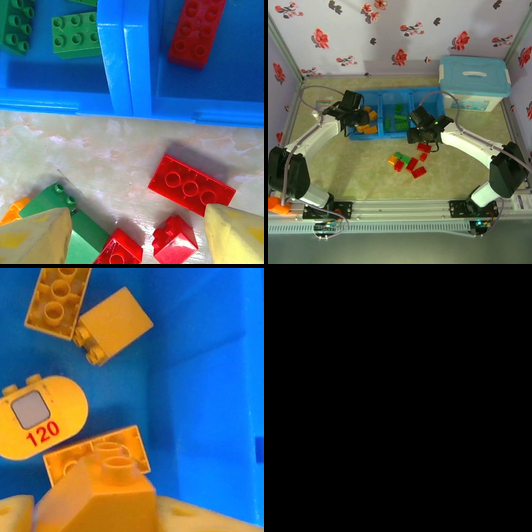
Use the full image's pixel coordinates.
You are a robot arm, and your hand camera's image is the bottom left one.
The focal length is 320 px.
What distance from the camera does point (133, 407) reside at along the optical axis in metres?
0.234

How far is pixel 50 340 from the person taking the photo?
0.218 metres

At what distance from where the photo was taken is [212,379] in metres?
0.159

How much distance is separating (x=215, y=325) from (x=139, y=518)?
0.357 feet

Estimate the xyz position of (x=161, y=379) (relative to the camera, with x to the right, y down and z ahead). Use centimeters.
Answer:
(1.9, -1.4, 21.5)

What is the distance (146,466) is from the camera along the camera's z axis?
0.213 metres

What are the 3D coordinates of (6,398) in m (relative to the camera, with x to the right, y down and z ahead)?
(-0.073, -0.001, 0.176)

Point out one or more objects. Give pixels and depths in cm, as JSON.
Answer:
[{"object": "orange sloped lego", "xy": [98, 526], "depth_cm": 7.6}]

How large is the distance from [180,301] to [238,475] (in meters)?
0.103

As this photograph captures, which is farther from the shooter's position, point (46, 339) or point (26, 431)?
point (46, 339)

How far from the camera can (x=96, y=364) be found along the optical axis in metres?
0.227

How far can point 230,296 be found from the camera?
0.147 meters

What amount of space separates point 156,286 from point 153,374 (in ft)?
0.202

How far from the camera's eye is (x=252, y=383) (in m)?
0.137

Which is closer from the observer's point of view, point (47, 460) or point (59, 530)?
point (59, 530)

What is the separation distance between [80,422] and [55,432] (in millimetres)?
16

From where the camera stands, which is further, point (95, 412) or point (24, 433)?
point (95, 412)

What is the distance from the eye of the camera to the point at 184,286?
7.32 inches
